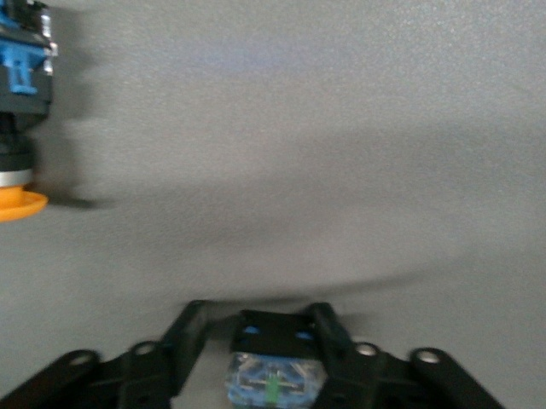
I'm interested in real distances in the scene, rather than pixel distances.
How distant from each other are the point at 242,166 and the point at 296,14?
5.8cm

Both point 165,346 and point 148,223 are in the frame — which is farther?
point 148,223

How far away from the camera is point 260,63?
12.1 centimetres

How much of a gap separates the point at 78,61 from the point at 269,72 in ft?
0.235

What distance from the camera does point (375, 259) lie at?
14.1 centimetres

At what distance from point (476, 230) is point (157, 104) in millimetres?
139

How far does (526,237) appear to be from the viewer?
0.137 meters

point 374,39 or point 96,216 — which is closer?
point 374,39

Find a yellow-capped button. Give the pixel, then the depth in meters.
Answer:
(15, 201), 0.119 meters

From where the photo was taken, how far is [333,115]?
12.6cm

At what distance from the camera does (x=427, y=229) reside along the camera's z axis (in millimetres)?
137

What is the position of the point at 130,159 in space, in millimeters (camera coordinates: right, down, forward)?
(-58, -19, 132)

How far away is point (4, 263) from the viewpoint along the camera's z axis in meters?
0.146

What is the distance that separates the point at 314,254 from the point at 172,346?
0.216ft

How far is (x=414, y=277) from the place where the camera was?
0.143 metres

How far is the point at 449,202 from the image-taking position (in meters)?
0.134

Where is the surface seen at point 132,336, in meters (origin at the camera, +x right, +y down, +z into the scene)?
(-0.067, 0.062, 0.155)
